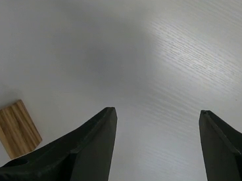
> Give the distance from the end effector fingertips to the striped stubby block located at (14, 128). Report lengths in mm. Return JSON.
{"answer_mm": 225}
